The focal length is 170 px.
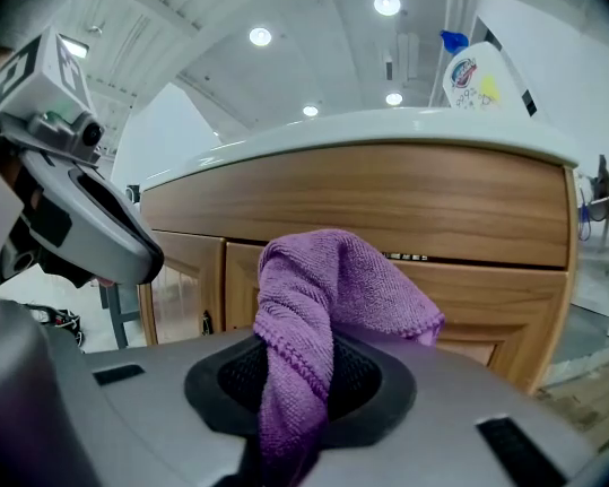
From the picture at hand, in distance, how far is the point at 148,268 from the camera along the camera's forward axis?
0.253ft

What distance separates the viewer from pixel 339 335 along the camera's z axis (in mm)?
80

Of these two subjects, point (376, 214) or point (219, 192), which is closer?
point (376, 214)

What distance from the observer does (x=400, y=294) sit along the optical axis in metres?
0.094

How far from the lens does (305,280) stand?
0.096 metres

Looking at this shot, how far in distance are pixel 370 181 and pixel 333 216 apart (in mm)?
32

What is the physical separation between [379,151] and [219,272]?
16.3 centimetres

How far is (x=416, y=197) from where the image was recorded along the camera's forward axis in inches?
3.45

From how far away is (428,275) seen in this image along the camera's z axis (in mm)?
84

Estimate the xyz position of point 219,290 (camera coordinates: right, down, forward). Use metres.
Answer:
(-0.081, 0.046, 0.151)

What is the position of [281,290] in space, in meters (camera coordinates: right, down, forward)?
(-0.013, 0.027, 0.095)

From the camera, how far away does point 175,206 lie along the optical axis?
191 mm

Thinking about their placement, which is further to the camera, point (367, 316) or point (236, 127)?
point (236, 127)

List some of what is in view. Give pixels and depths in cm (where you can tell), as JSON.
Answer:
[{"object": "spray bottle", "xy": [478, 75]}, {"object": "purple cloth", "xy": [322, 318], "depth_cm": 8.0}, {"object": "wooden cabinet doors", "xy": [444, 295], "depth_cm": 8.0}]

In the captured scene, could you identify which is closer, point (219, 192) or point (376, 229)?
point (376, 229)

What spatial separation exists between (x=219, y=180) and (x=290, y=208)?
8.9 centimetres

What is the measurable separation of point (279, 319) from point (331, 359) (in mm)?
33

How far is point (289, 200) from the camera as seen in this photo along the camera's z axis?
4.77 inches
